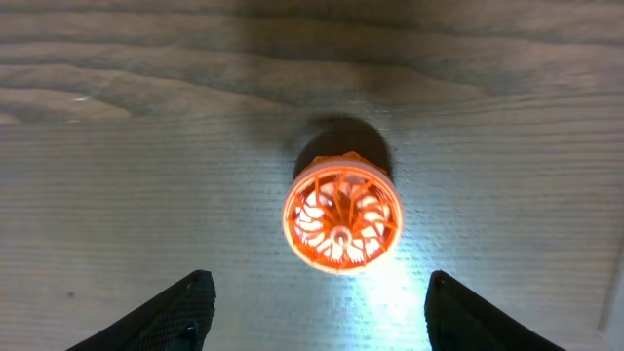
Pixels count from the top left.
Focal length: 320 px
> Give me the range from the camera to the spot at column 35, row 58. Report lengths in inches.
5.7 inches
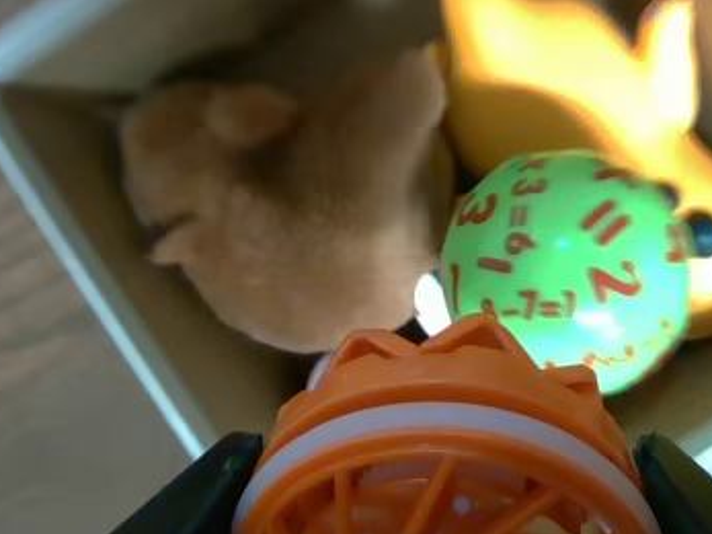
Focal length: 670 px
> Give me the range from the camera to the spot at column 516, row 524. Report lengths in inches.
2.7 inches
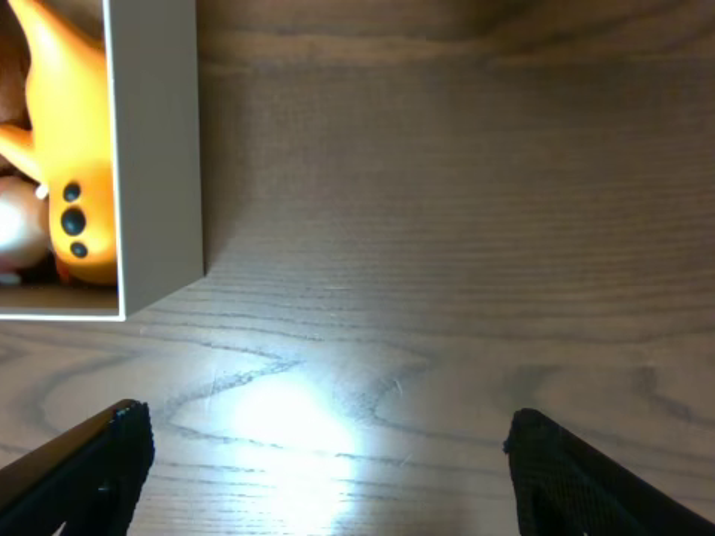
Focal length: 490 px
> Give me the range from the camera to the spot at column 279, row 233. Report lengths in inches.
11.8 inches
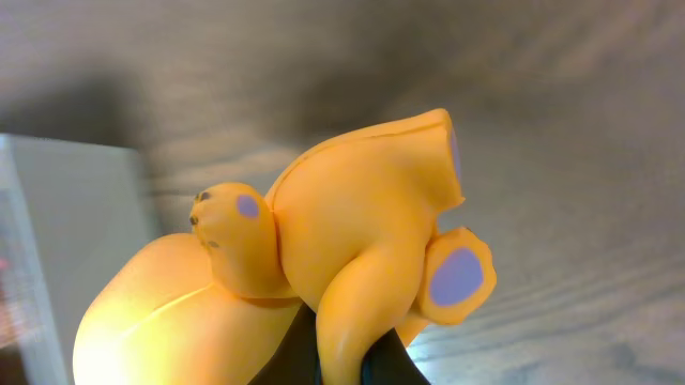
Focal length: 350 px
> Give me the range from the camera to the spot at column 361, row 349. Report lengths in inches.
2.6 inches
